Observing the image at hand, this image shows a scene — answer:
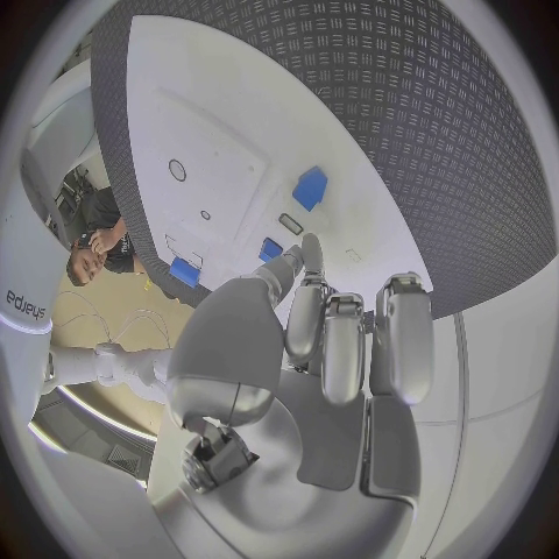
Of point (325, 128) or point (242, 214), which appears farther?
point (242, 214)

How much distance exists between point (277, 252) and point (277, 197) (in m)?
0.05

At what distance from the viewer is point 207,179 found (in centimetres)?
12.8

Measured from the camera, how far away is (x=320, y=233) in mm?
147

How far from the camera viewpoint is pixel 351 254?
0.16 m

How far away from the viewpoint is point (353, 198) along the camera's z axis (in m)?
0.12

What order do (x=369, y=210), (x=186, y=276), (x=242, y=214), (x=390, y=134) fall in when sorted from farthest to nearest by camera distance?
(x=186, y=276) > (x=242, y=214) > (x=369, y=210) > (x=390, y=134)

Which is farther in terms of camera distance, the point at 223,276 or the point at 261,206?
the point at 223,276

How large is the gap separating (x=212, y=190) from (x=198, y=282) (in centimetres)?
28.0

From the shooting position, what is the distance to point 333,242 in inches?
6.26

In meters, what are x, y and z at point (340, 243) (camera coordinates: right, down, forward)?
(0.061, -0.031, 0.158)

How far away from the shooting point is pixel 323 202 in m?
0.13

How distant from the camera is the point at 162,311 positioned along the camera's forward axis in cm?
153.9

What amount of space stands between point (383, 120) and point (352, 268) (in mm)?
133

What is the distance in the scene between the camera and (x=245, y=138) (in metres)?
0.10

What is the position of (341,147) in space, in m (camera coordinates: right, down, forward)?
(0.041, -0.074, 0.091)

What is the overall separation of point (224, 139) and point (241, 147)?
0.59 inches

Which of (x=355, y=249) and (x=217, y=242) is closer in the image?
(x=355, y=249)

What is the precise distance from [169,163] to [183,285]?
38.7 cm

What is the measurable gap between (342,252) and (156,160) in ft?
0.72

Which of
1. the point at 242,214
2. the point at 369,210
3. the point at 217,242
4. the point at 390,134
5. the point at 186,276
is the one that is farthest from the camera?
the point at 186,276

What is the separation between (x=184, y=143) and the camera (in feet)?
0.34

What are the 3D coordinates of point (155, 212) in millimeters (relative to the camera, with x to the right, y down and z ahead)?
(-201, -86, 195)
